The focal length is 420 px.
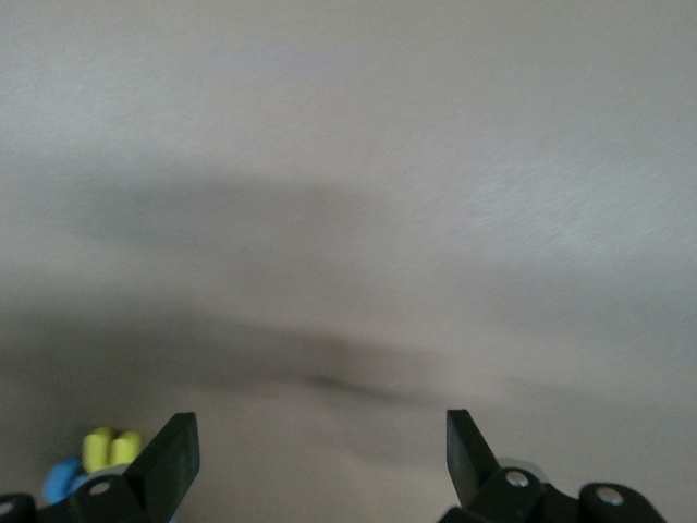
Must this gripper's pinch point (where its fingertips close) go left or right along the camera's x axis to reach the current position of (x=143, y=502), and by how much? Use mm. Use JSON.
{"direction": "left", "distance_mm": 44}

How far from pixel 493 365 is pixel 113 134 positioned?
217mm

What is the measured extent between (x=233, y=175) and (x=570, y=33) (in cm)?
16.6

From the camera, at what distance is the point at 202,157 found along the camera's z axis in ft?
0.661

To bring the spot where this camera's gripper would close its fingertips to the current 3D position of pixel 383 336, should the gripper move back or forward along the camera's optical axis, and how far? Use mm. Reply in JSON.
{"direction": "forward", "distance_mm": 45}

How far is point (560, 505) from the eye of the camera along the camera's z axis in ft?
0.329

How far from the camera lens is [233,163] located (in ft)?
0.660

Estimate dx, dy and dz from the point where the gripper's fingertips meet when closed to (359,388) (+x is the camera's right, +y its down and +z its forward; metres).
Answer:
(0.015, 0.003, 0.049)

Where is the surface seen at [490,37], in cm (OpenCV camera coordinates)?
(6.3, -10.1, 18.7)

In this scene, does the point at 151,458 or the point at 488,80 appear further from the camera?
the point at 488,80

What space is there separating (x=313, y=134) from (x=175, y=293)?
104 mm

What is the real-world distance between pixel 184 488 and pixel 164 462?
21 millimetres

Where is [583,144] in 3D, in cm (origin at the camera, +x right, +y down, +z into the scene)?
(10.6, -5.4, 19.1)

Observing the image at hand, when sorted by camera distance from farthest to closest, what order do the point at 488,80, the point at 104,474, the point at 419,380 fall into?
the point at 419,380
the point at 488,80
the point at 104,474

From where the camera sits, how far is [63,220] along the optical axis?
209mm

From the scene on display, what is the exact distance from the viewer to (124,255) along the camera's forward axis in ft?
0.690

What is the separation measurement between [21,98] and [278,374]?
0.602 feet

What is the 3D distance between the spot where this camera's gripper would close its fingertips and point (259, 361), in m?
0.062

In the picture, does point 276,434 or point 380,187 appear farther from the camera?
point 276,434

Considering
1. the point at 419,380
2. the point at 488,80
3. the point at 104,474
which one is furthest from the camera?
the point at 419,380

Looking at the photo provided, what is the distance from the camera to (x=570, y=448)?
0.211 meters

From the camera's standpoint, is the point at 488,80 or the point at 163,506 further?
the point at 488,80

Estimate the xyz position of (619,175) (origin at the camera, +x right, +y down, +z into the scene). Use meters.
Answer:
(0.123, -0.040, 0.192)

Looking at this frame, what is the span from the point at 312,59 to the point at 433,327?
139 mm

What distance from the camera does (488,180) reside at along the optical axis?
0.196 meters

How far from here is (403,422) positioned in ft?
0.703

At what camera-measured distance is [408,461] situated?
21.7 cm
